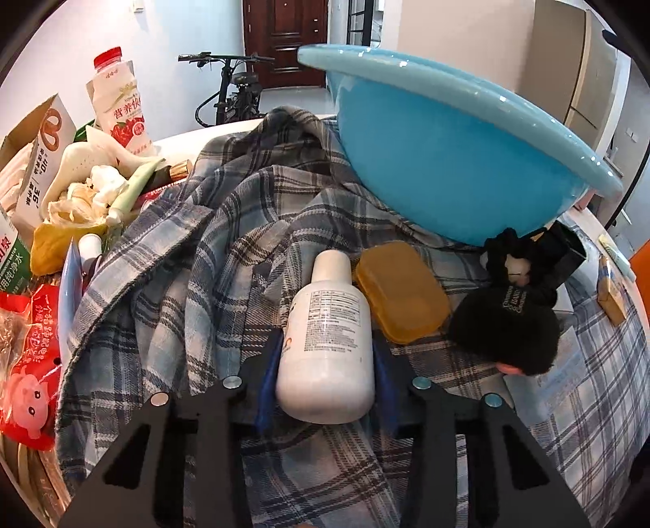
In camera directions, the rumpled shirt near (x=211, y=252) must be moved to the bottle near (x=325, y=337) by 6.7 centimetres right, 3.6 centimetres down and 5.0 centimetres back.
Sliding the basin near (x=459, y=163) over to the bottle would move it in the image in this vertical direction: down.
The horizontal direction the basin near (x=459, y=163) must move in the image to reach the rumpled shirt near (x=211, y=252) is left.
The photo shows the rumpled shirt near (x=211, y=252), relative to the amber case near (x=402, y=291), on the left.
Toward the amber case near (x=402, y=291), the basin near (x=459, y=163) must move in the image in this vertical direction: down.
In terms of distance from the viewer, the amber case near (x=402, y=291) is, compared with the bottle, farther.
